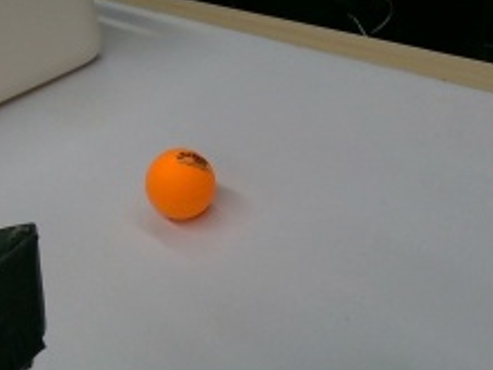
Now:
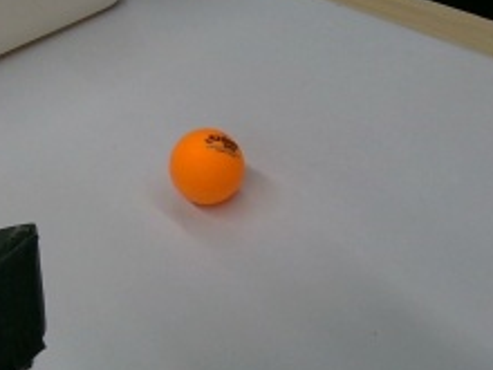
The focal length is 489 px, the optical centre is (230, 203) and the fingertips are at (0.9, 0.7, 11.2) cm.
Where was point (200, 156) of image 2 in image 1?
[172, 171]
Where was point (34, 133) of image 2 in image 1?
[18, 173]
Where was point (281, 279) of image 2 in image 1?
[255, 279]
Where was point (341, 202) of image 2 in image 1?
[309, 210]
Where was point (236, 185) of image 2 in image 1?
[208, 198]
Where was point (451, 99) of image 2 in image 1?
[408, 117]
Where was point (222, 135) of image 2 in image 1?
[193, 153]
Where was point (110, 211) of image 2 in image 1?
[91, 233]
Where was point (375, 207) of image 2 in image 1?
[341, 212]
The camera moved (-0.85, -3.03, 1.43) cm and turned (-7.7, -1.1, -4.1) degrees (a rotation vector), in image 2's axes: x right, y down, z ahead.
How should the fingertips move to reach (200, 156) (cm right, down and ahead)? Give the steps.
Match in image 1: (172, 171)
Lens distortion: small
Without the rotation = (172, 171) rotated by (7.7, 1.1, 4.1) degrees = (185, 100)
Disparity in y = 100 - 156 = -56 px
Pixels from centre = 100 - 203 = -103 px
Depth = (focal length * move down - pixels from centre * move ahead) / disparity = (489 * (-3.03) - (-103) * 1.43) / (-56) = (-1481.67 - (-147.29)) / (-56) = -1334.38 / (-56) = 23.8 cm
Right of the camera = (x - centre x) * depth / focal length = (200 - 230) * 23.8 / 489 = -1.5 cm
Down from the camera = (y - centre y) * depth / focal length = (156 - 203) * 23.8 / 489 = -2.3 cm
From the fingertips = (right, down, depth) - fingertips = (-1.5, -2.3, 23.8) - (0.9, 0.7, 11.2) = (-2.4, -3.0, 12.6) cm
Is that point where the fingertips would close? no
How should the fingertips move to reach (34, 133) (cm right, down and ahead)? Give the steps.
Match in image 1: (18, 173)
Lens distortion: small
Without the rotation = (18, 173) rotated by (7.7, 1.1, 4.1) degrees = (30, 92)
Disparity in y = 92 - 133 = -41 px
Pixels from centre = 92 - 203 = -111 px
Depth = (focal length * move down - pixels from centre * move ahead) / disparity = (489 * (-3.03) - (-111) * 1.43) / (-41) = (-1481.67 - (-158.73)) / (-41) = -1322.94 / (-41) = 32.3 cm
Right of the camera = (x - centre x) * depth / focal length = (34 - 230) * 32.3 / 489 = -12.9 cm
Down from the camera = (y - centre y) * depth / focal length = (133 - 203) * 32.3 / 489 = -4.6 cm
From the fingertips = (right, down, depth) - fingertips = (-12.9, -4.6, 32.3) - (0.9, 0.7, 11.2) = (-13.8, -5.3, 21.1) cm
Is that point where the fingertips would close? no
